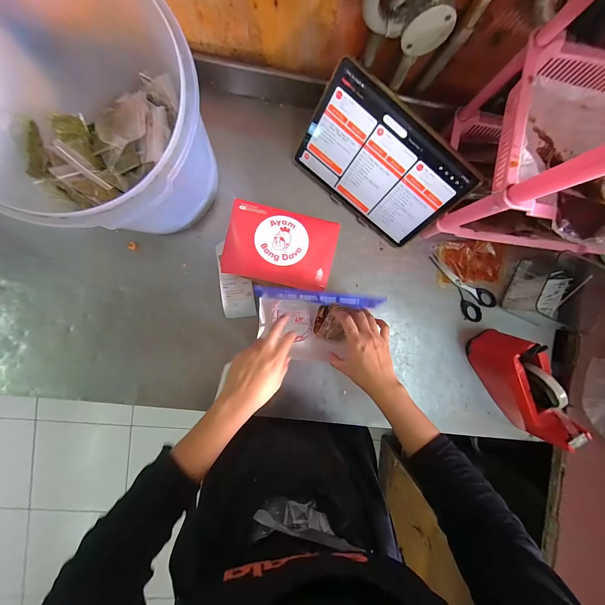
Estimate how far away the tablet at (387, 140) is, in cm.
43.5
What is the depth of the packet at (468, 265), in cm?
51.8
